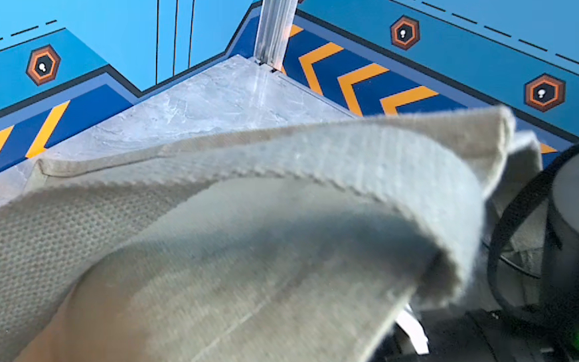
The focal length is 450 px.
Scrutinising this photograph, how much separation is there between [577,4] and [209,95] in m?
0.468

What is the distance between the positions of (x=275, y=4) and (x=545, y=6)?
38.6 centimetres

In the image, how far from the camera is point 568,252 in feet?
0.609

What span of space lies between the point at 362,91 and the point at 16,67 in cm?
57.0

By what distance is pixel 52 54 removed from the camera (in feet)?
1.631

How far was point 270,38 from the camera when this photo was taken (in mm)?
867

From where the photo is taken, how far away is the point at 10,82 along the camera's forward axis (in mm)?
462

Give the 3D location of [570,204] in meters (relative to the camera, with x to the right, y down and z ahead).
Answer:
(0.094, 0.009, 0.186)

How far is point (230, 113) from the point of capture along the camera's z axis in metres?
0.698

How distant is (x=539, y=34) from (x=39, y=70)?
0.630m

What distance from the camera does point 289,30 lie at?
2.828ft

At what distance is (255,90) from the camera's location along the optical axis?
29.99 inches

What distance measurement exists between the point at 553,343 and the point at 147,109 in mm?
574

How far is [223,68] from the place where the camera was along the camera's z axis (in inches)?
31.11

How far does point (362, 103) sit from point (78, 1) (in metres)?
0.512

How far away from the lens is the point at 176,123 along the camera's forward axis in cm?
64.9

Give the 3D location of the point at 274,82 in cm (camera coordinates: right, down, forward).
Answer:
(-3.5, -15.6, 79.3)

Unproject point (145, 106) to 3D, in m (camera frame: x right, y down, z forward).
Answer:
(-0.223, -0.107, 0.663)
